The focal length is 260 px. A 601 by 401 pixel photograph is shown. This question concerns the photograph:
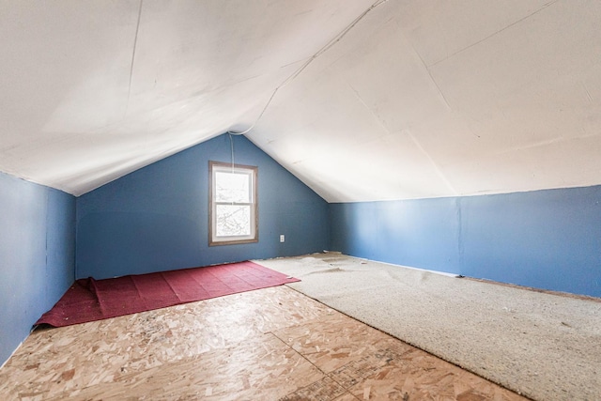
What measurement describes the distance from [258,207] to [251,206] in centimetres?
13

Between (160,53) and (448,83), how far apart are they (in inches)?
79.2

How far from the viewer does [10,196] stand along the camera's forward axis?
1539mm

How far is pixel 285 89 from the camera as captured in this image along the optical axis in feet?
9.38

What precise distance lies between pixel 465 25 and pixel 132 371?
2817mm

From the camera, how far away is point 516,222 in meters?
2.88

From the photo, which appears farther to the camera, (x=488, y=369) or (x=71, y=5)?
(x=488, y=369)

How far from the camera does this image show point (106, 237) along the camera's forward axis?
343 cm

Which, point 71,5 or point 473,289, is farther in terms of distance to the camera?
point 473,289

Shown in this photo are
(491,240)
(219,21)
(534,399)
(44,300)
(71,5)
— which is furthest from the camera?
(491,240)

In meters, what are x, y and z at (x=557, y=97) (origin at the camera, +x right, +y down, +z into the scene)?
(1.74, -0.70, 1.78)

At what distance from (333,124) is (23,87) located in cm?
270

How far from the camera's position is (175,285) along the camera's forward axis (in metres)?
3.03

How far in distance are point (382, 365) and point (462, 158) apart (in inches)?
85.9

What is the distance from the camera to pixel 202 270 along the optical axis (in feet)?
12.4

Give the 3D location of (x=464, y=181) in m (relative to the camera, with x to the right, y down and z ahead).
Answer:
(1.89, -0.22, 3.04)

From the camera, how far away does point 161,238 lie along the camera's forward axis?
380 cm

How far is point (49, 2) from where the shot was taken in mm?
461

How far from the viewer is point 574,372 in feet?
4.42

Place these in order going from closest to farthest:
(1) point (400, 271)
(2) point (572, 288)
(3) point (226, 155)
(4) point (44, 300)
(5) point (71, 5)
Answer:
(5) point (71, 5), (4) point (44, 300), (2) point (572, 288), (1) point (400, 271), (3) point (226, 155)

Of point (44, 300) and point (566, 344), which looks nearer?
point (566, 344)

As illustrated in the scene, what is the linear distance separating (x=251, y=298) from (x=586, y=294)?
3.17m

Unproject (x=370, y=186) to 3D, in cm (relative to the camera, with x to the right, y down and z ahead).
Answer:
(107, -22, 403)
